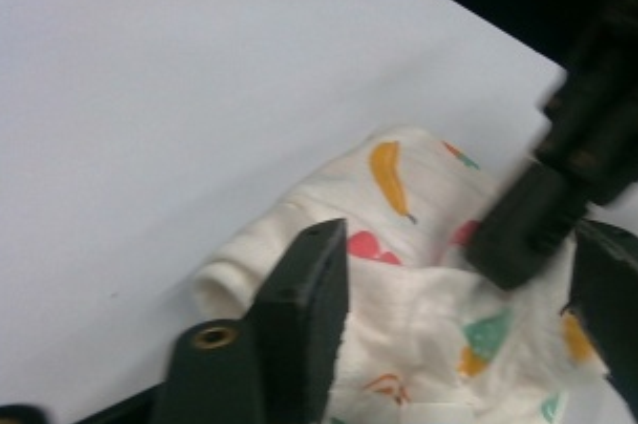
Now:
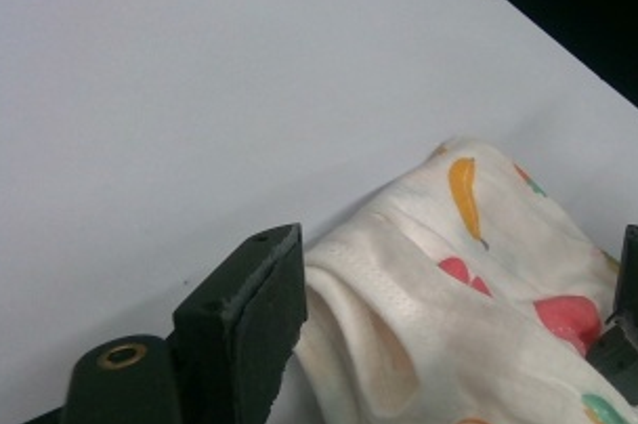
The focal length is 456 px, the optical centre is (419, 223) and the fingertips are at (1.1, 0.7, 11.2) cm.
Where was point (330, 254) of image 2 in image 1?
[234, 245]
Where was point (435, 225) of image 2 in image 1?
[352, 206]
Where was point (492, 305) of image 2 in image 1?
[401, 273]
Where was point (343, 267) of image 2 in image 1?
[244, 255]
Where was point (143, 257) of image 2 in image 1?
[69, 275]
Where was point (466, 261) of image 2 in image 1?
[379, 234]
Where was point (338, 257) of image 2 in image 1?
[241, 246]
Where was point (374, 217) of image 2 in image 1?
[285, 206]
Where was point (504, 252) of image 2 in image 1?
[433, 224]
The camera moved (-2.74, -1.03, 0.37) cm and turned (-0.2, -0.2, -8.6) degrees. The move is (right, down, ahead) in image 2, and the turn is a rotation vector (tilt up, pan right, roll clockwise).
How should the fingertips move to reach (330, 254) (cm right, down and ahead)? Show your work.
In image 1: (234, 245)
Lens distortion: small
With the camera's turn undone = (234, 245) rotated by (0.2, 0.2, 8.6) degrees = (235, 216)
Parallax in x = 235 - 330 = -95 px
Pixels from centre = 235 - 419 = -184 px
Depth = (focal length * move right - pixels from centre * move ahead) / parallax = (456 * (-2.74) - (-184) * 0.37) / (-95) = (-1249.44 - (-68.08)) / (-95) = -1181.36 / (-95) = 12.4 cm
Right of the camera = (x - centre x) * depth / focal length = (330 - 419) * 12.4 / 456 = -2.4 cm
Down from the camera = (y - centre y) * depth / focal length = (254 - 223) * 12.4 / 456 = 0.8 cm
Offset = (right, down, depth) - fingertips = (-2.4, 0.8, 12.4) - (1.1, 0.7, 11.2) = (-3.5, 0.1, 1.2) cm
Between the fingers? maybe
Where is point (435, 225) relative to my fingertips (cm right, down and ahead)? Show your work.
In image 1: (352, 206)
Lens distortion: small
With the camera's turn undone = (352, 206) rotated by (0.2, 0.2, 8.6) degrees = (357, 195)
Parallax in x = 357 - 435 = -78 px
Pixels from centre = 357 - 419 = -62 px
Depth = (focal length * move right - pixels from centre * move ahead) / parallax = (456 * (-2.74) - (-62) * 0.37) / (-78) = (-1249.44 - (-22.94)) / (-78) = -1226.5 / (-78) = 15.7 cm
Right of the camera = (x - centre x) * depth / focal length = (435 - 419) * 15.7 / 456 = 0.6 cm
Down from the camera = (y - centre y) * depth / focal length = (225 - 223) * 15.7 / 456 = 0.1 cm
Offset = (right, down, depth) - fingertips = (0.6, 0.1, 15.7) - (1.1, 0.7, 11.2) = (-0.5, -0.6, 4.5) cm
Between the fingers? no
